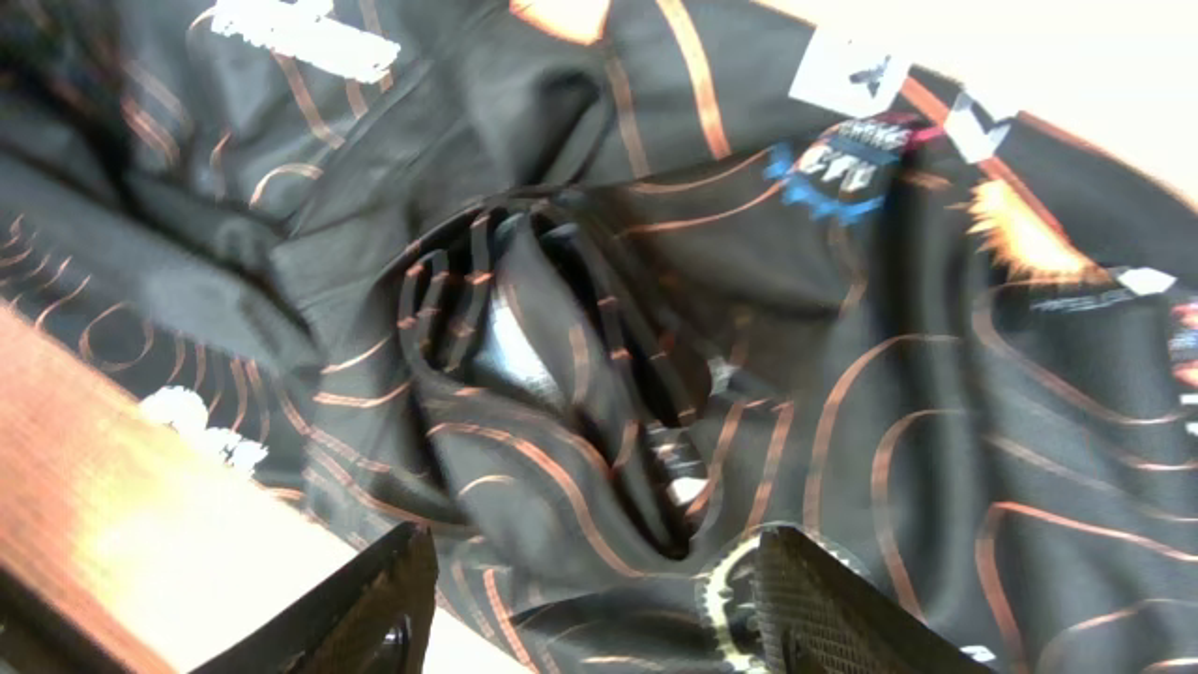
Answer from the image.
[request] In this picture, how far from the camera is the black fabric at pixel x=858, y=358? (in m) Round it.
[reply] Somewhere near 0.15 m.
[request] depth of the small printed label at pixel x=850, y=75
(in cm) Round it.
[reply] Roughly 15 cm from the viewpoint.
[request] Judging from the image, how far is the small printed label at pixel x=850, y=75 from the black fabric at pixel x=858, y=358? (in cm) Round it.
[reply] The distance is about 7 cm.
